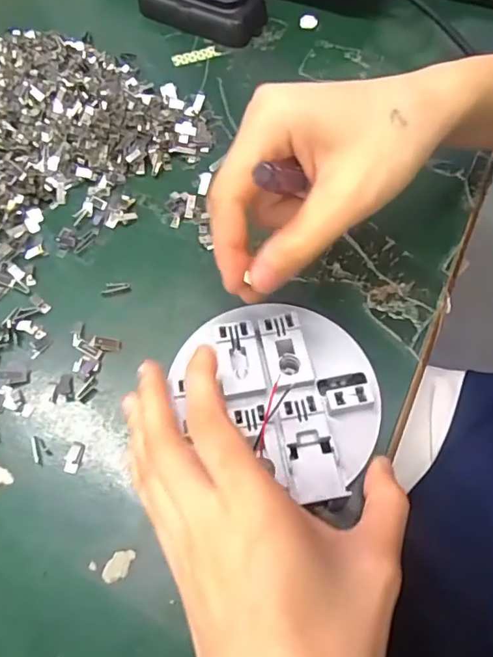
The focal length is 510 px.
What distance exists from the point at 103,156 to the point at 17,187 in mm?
60

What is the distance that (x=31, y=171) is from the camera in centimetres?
32.0

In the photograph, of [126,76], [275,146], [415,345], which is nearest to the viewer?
[275,146]

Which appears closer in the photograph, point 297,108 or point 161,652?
point 297,108

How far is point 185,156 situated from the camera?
34.1cm

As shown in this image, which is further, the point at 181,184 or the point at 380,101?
the point at 181,184

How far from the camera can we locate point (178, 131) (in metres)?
0.340

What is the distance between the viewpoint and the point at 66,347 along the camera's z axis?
0.282 metres

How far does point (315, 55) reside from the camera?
0.384m

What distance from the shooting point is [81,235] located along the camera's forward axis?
314 mm

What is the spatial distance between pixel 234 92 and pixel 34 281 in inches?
8.00

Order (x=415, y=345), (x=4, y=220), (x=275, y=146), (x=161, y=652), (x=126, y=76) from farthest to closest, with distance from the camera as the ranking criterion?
(x=126, y=76), (x=4, y=220), (x=415, y=345), (x=161, y=652), (x=275, y=146)

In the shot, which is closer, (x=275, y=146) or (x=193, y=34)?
(x=275, y=146)

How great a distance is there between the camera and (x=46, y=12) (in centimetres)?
53.8

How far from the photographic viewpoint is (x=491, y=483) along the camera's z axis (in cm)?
34.7

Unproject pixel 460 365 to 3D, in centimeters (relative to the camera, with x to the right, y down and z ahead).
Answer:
(52.9, 8.8, 130.6)

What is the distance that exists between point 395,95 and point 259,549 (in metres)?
0.183

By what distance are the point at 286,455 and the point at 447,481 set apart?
0.182 meters

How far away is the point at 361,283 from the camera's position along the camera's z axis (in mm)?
296

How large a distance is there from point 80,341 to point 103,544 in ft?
0.345

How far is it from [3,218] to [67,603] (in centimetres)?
22.3

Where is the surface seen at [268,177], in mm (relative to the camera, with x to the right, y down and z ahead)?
(8, -58, 193)

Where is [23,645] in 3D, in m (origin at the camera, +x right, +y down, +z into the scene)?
(-0.095, 0.134, 0.222)
